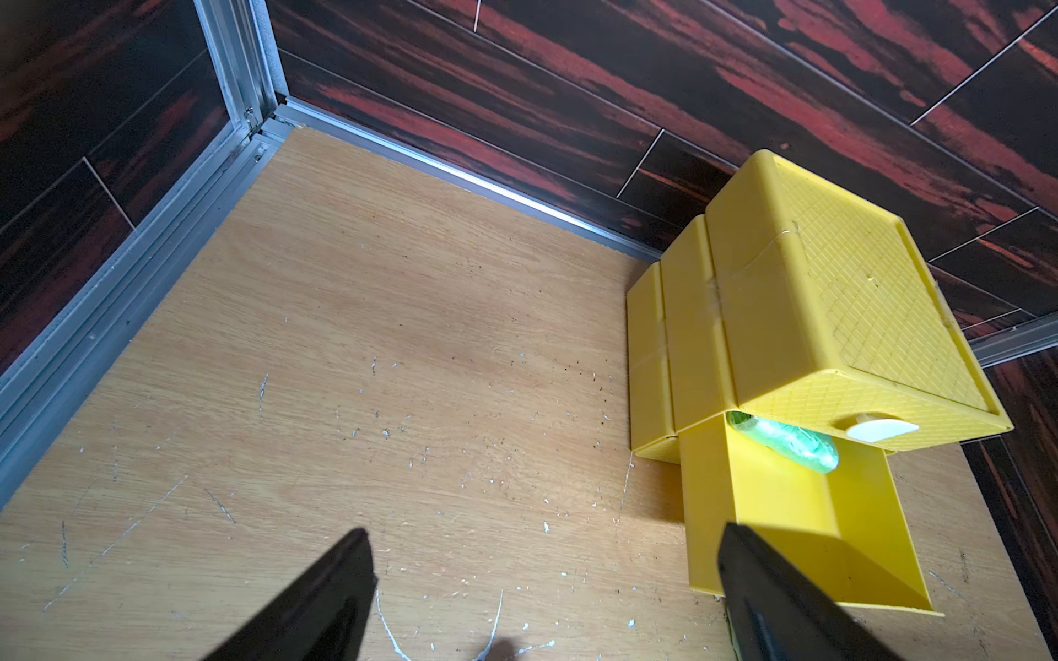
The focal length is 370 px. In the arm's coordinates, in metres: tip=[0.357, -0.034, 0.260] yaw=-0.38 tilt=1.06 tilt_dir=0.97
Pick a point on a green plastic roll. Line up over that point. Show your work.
Green plastic roll: at (806, 446)
Going straight down, the gripper lands at: (425, 566)
Gap right in the picture ~ 0.310 m
Gap up in the picture ~ 0.089 m
Picture right, in the arm's axes = (cos(yaw), sin(yaw)) = (cos(-0.38), sin(-0.38)) = (0.929, -0.371)
Picture up, in the arm's axes = (-sin(yaw), cos(yaw)) = (0.371, 0.929)
Move = gap right * picture right + gap up * picture up = 0.310 * (0.929, -0.371) + 0.089 * (0.371, 0.929) = (0.321, -0.032) m
New position = tip + move = (0.357, -0.034) + (0.321, -0.032) = (0.678, -0.066) m
Length of the move = sqrt(0.321**2 + (-0.032)**2) = 0.323 m
Lined up to begin with (within 0.02 m)? 0.323 >= 0.02, so no
